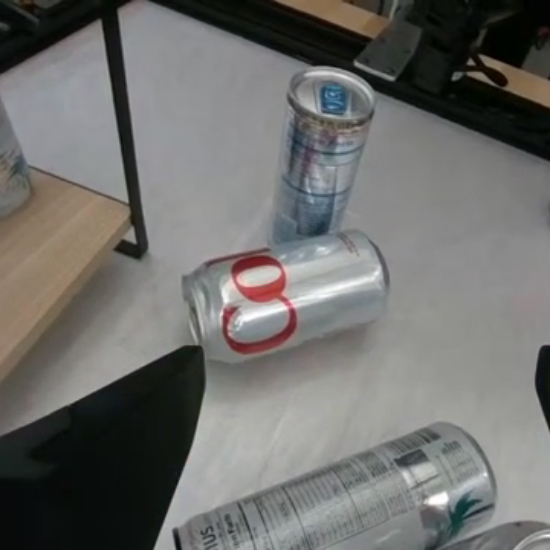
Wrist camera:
Prompt: Relative to where the hand is now, is the silver cola can at <287, 298> left or right?
Response: left

Prompt: how much do we translate the arm in the plane perpendicular to the gripper's axis to target the slim can at <324, 145>
In mm, please. Roughly is fine.
Response: left: 9 mm / up: 30 mm

Prompt: How far ahead of your fingertips is the slim can at <324, 145>, counting only the way the gripper faces? In mm, please. Roughly is fine.
Response: 206 mm

Prompt: What is the depth gap between the gripper fingertips and the silver cola can at <287, 298>, along the approach direction only? In mm, please. Roughly is fine.
Response: 169 mm

